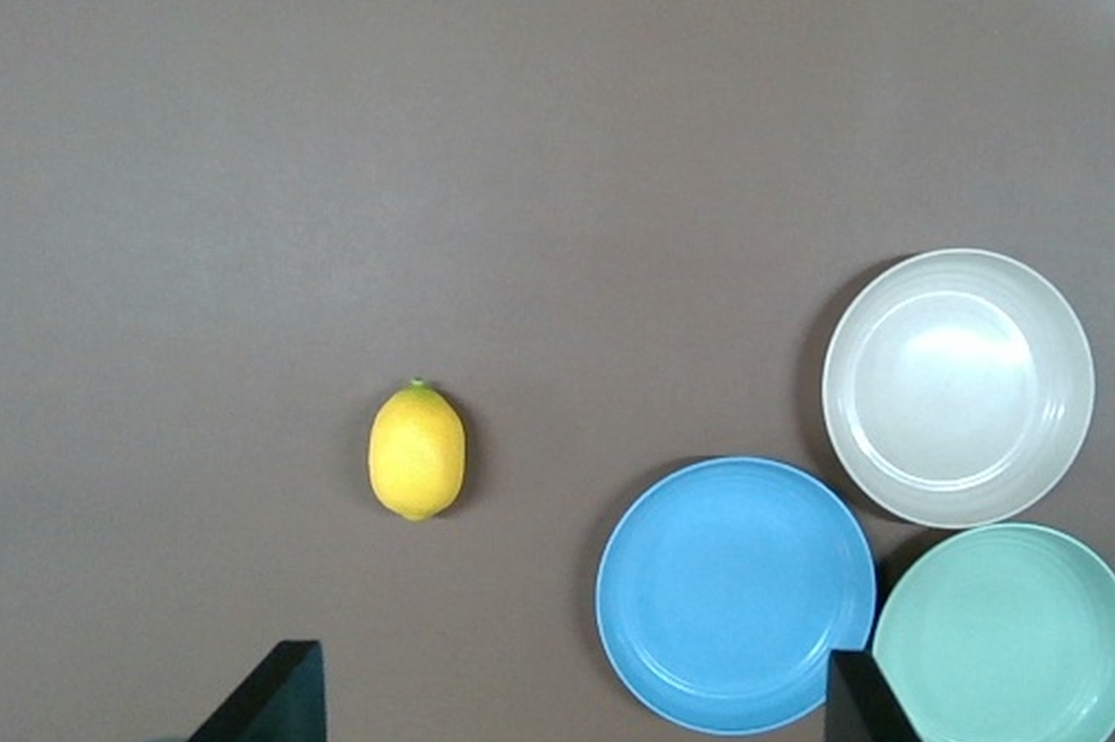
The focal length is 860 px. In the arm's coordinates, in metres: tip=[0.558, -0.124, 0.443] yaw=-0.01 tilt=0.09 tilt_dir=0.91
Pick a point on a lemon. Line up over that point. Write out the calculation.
Lemon: pixel (415, 437)
Where the gripper would land: (582, 448)
Error right in the picture ≈ -0.106 m
Error up in the picture ≈ 0.016 m
Picture right, in the arm's axes = (cos(yaw), sin(yaw)) = (cos(-0.01), sin(-0.01)) = (1.000, -0.010)
Picture up, in the arm's axes = (-sin(yaw), cos(yaw)) = (0.010, 1.000)
Move = error right * picture right + error up * picture up = -0.106 * (1.000, -0.010) + 0.016 * (0.010, 1.000) = (-0.106, 0.017) m
Goal = tip + move = (0.558, -0.124) + (-0.106, 0.017) = (0.452, -0.107) m
Length of the move = sqrt((-0.106)^2 + 0.017^2) = 0.107 m
Already lined up (within 0.02 m)? 0.107 >= 0.02, so no
